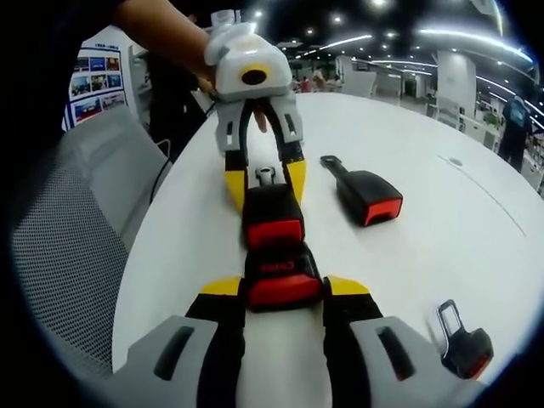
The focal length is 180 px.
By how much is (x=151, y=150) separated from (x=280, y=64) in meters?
0.334

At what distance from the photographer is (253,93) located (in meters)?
0.156

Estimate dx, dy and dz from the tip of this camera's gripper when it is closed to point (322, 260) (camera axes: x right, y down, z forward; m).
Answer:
(0.036, -0.012, 0.021)

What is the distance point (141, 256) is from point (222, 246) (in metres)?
0.104

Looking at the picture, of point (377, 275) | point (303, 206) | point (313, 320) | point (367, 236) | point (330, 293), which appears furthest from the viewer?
point (303, 206)

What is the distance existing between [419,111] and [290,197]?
5.179 m

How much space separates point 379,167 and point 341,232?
17.2cm

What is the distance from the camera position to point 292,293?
0.104m

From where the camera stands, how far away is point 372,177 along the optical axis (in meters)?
0.187

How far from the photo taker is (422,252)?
13.3cm

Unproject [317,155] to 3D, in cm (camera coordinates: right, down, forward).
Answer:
(7.5, -8.6, 31.8)

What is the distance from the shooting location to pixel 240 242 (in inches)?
6.75

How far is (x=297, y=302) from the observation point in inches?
4.15

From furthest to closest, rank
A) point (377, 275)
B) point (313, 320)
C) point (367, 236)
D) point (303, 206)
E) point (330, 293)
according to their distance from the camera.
1. point (303, 206)
2. point (367, 236)
3. point (377, 275)
4. point (313, 320)
5. point (330, 293)

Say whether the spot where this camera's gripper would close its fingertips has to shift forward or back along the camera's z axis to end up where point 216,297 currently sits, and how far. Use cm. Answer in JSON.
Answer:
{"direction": "back", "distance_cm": 4.5}

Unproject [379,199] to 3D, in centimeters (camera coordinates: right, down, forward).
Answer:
(10.0, -0.3, 15.6)

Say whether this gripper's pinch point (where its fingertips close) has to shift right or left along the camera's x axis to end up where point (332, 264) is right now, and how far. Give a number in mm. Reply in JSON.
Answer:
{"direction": "right", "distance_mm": 44}

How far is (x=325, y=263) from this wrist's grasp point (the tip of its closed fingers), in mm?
43

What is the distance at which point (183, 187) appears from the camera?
0.898 ft

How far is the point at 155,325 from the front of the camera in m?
0.096

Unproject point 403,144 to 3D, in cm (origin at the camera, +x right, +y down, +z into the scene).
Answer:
(31.2, -14.2, 34.8)

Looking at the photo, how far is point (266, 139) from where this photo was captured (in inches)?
16.40

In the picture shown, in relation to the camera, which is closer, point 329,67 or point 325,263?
point 325,263

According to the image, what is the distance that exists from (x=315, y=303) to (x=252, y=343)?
0.178 ft

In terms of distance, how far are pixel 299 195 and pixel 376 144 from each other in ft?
0.936

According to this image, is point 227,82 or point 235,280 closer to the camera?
point 235,280

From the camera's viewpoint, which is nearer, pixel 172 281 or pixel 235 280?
pixel 235 280
